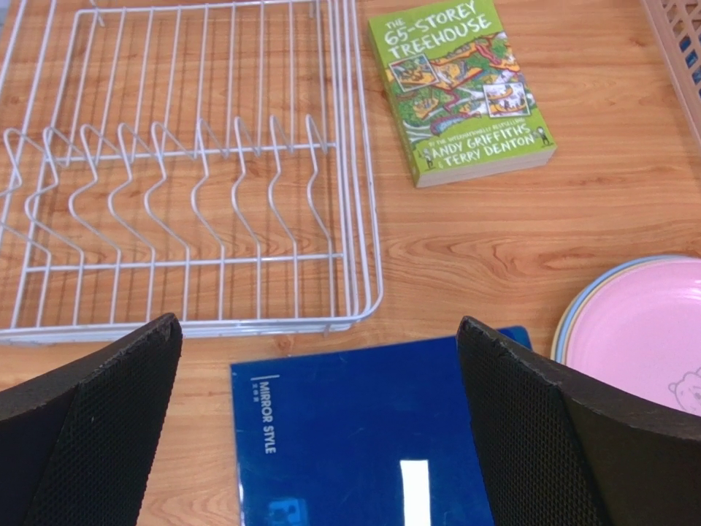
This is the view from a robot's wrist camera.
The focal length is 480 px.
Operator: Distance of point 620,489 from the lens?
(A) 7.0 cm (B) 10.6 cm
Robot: (A)
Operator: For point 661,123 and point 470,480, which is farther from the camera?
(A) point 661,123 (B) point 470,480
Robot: (A)
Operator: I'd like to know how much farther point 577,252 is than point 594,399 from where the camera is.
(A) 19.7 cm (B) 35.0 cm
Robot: (B)
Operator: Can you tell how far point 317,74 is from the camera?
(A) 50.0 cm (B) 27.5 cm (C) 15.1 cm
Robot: (A)
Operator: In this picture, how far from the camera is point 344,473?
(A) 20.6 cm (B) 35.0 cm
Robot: (B)
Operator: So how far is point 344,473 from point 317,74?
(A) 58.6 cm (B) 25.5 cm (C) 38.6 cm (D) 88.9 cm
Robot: (C)
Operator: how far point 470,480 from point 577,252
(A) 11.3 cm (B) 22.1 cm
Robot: (B)
